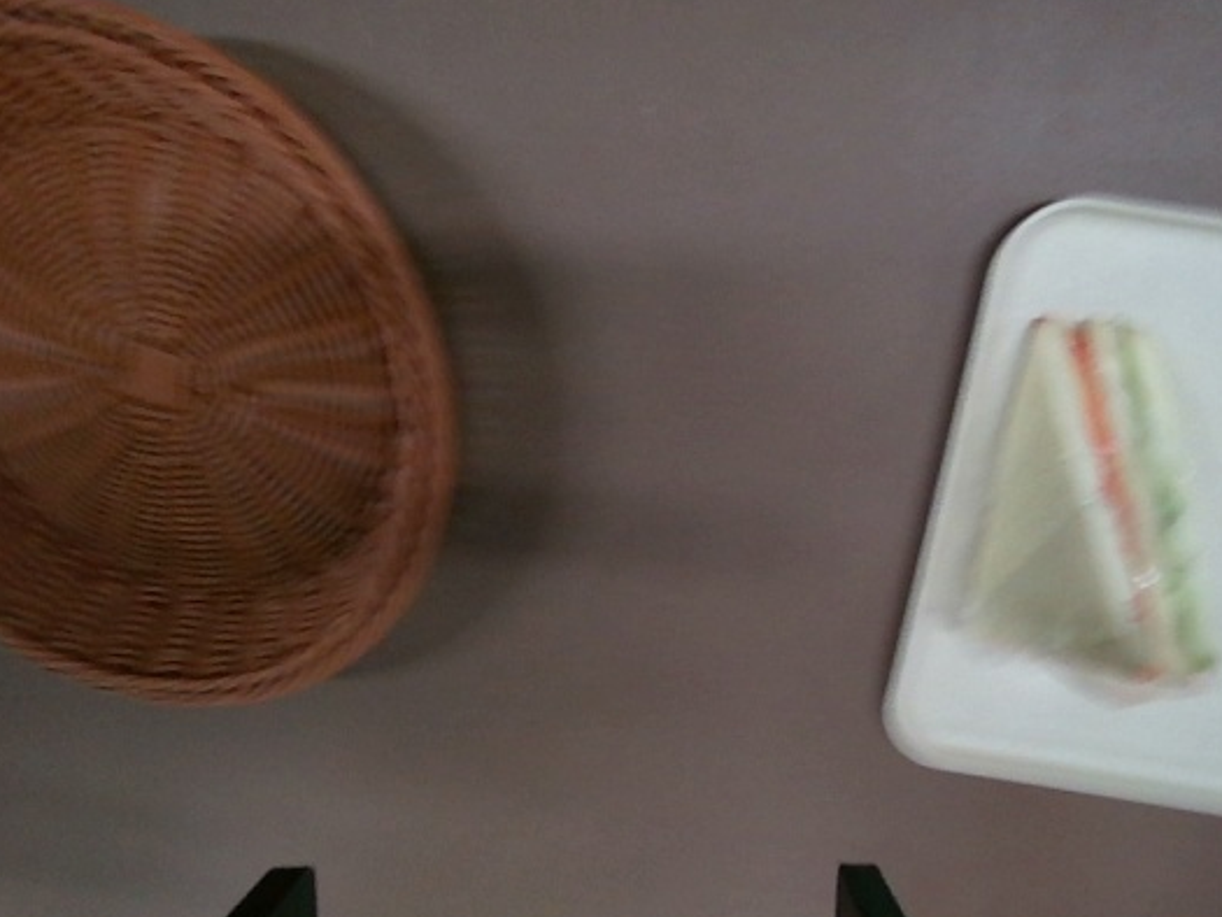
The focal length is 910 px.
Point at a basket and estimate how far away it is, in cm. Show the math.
Location: (205, 429)
Opposite edges: (201, 43), (201, 701)
Apparent span = 701 - 43 = 658 px
Real span ~ 27.4 cm
Distance = focal length * real span / apparent span = 910 * 27.4 / 658 = 37.9 cm
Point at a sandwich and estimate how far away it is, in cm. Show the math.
Location: (1090, 562)
Opposite edges: (1083, 663), (1151, 340)
Apparent span = sqrt((1151 - 1083)**2 + (663 - 340)**2) = 330 px
Real span ~ 13.6 cm
Distance = focal length * real span / apparent span = 910 * 13.6 / 330 = 37.5 cm
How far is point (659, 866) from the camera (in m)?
0.48
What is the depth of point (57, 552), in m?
0.43
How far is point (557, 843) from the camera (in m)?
0.48
